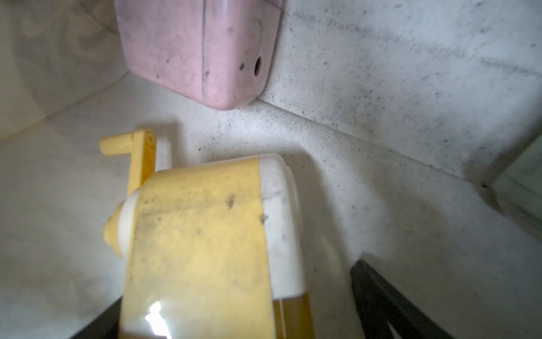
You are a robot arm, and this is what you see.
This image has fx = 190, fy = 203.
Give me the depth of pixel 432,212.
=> 9.2cm or so.
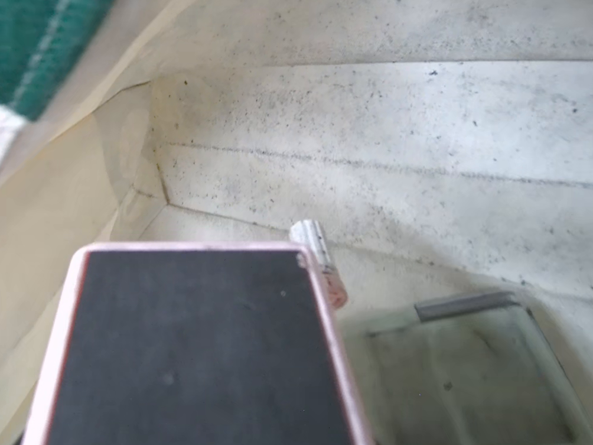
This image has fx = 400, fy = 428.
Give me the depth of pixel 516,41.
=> 18.0cm or so.
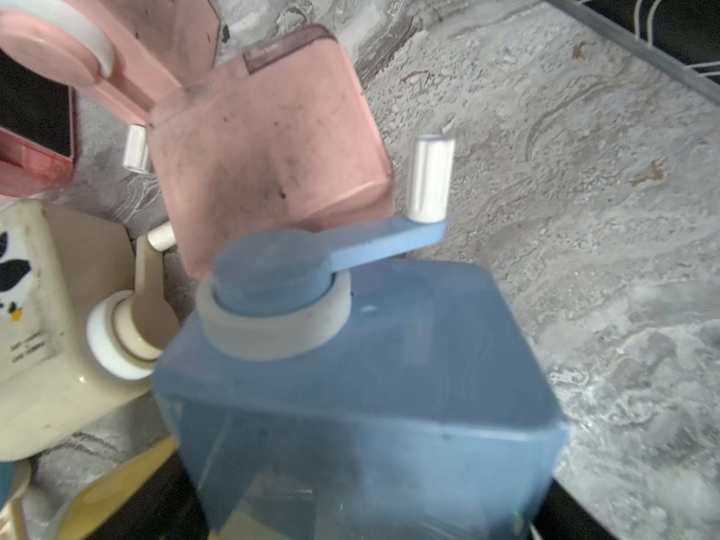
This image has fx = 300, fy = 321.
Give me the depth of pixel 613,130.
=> 14.1cm or so.
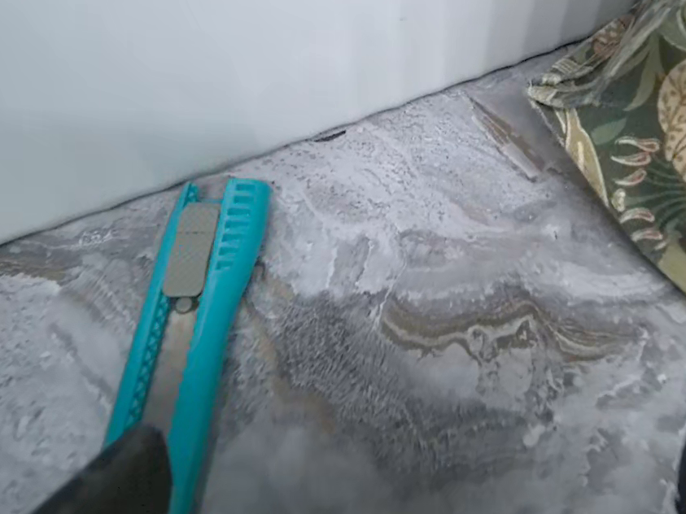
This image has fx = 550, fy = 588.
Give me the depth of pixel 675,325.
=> 17.0cm or so.
